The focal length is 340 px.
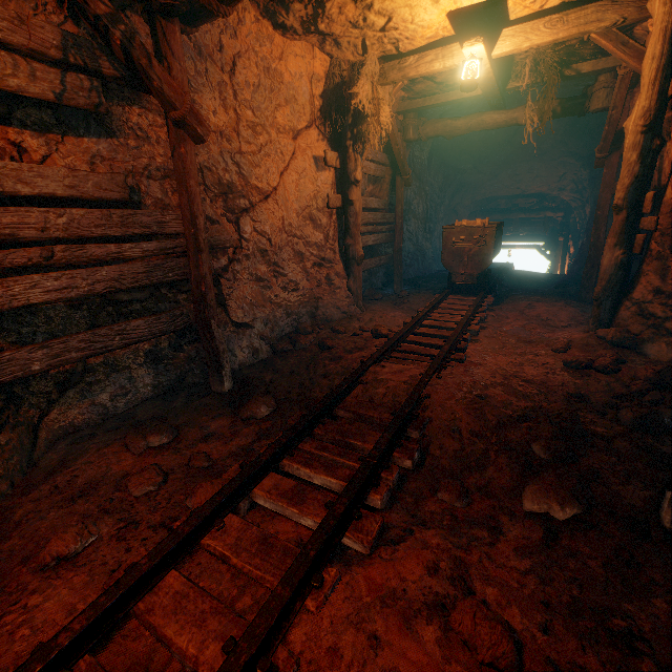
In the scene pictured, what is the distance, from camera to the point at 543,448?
103 inches

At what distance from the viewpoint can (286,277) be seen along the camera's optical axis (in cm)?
599

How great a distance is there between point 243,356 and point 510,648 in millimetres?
4079

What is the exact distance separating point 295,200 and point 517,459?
196 inches

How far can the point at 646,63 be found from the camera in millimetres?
3977

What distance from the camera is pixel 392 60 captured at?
19.6 ft

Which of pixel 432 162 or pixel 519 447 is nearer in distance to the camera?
pixel 519 447

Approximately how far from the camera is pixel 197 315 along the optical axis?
12.5 ft

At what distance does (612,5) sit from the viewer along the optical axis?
4195mm

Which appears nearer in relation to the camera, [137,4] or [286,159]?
[137,4]

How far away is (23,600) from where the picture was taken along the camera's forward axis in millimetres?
1712

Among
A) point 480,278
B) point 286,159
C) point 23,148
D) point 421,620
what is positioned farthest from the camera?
point 480,278

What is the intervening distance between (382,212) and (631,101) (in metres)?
4.79

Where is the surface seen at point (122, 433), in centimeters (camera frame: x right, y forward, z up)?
(-207, 325, -94)

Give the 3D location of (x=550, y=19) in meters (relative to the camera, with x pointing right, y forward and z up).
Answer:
(2.88, 4.51, 4.25)

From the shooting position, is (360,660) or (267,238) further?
(267,238)

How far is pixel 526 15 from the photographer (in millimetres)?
4723

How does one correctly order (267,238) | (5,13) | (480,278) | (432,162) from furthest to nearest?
(432,162)
(480,278)
(267,238)
(5,13)

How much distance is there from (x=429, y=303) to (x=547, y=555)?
15.7 ft

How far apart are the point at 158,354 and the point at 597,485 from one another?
441cm

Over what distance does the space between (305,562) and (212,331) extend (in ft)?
8.99

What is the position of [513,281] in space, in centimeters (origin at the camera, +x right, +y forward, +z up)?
(511, 966, 155)

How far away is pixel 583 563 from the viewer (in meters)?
1.90
